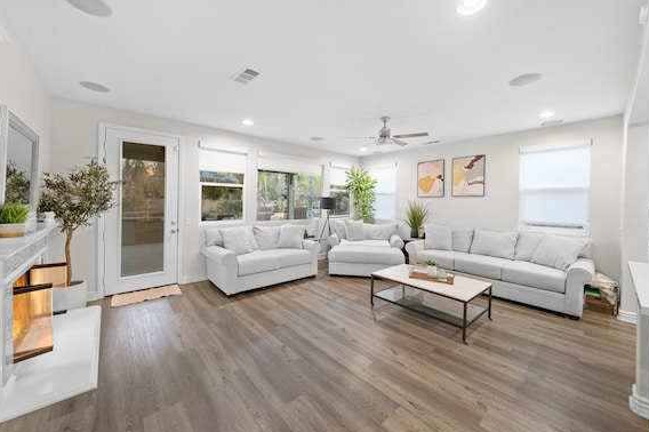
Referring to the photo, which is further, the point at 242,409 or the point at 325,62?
the point at 325,62

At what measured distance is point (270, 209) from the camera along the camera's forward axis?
5352mm

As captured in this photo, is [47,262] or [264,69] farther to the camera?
[47,262]

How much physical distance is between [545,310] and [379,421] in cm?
289

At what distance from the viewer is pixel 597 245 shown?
12.2 feet

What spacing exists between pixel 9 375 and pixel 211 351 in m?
1.30

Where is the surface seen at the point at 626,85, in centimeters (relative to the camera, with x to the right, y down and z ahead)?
(303, -131, 258)

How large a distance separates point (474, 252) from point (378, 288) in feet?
5.81

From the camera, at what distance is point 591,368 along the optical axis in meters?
2.20

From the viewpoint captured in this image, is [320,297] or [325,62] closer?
[325,62]

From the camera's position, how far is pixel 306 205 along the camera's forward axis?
593 cm

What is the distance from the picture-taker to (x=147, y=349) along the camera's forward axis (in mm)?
2430

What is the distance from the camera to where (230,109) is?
138 inches

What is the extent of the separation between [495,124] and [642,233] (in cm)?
209

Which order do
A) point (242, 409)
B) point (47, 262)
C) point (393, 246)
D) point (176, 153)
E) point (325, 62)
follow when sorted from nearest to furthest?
point (242, 409), point (325, 62), point (47, 262), point (176, 153), point (393, 246)

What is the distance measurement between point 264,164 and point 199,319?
9.94 ft

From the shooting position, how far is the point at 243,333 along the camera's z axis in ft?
8.96

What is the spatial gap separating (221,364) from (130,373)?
0.66 m

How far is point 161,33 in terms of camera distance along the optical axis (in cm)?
191

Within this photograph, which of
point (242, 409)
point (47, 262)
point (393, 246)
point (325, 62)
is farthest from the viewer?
point (393, 246)

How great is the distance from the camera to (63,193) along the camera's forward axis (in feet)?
9.52

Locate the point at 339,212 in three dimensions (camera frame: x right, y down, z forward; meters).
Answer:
(0.39, -0.12, 6.65)

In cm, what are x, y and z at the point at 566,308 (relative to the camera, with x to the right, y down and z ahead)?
(281, 106, 311)
